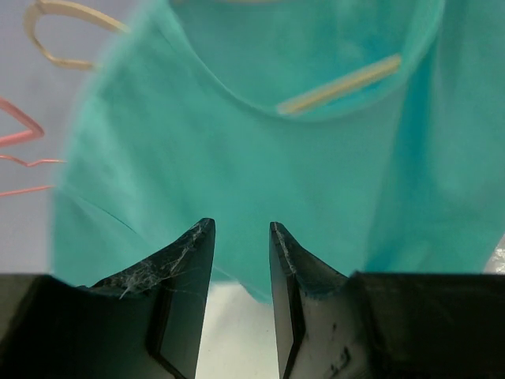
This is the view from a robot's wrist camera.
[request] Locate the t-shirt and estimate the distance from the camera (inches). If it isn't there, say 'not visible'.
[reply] (x=237, y=150), 9 in
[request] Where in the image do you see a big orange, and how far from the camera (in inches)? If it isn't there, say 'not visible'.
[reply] not visible
